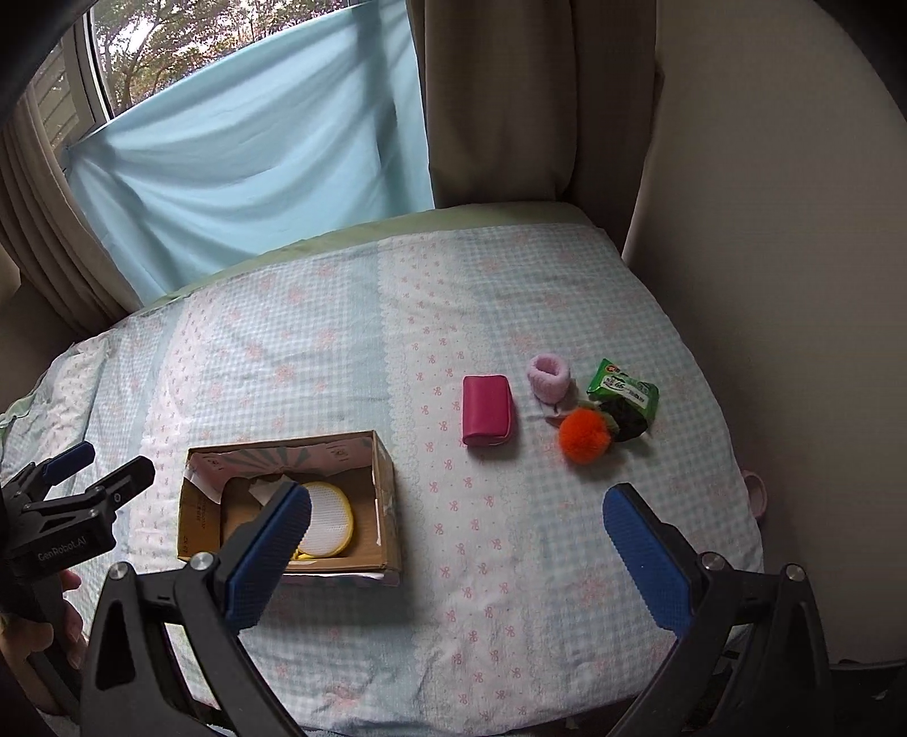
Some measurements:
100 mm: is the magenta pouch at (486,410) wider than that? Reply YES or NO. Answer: NO
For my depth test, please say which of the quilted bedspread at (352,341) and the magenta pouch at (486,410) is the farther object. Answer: the quilted bedspread
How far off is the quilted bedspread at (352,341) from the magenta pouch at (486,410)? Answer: approximately 11.5 in
